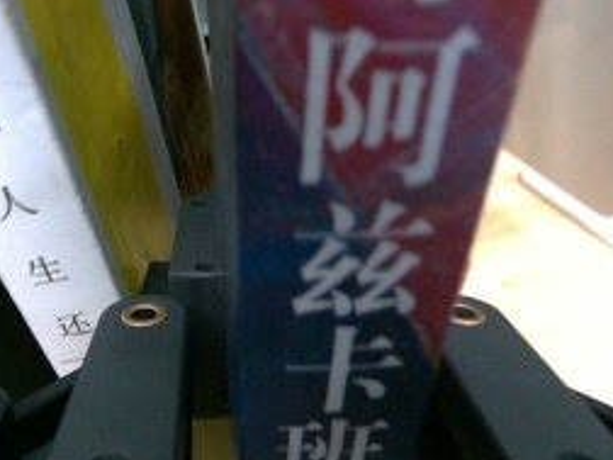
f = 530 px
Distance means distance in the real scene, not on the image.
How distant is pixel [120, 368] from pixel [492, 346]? 49mm
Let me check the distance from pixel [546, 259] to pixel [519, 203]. 39mm
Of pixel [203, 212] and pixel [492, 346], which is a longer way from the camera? Pixel [203, 212]
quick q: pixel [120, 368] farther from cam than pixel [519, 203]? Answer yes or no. No
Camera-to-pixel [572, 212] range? 239mm
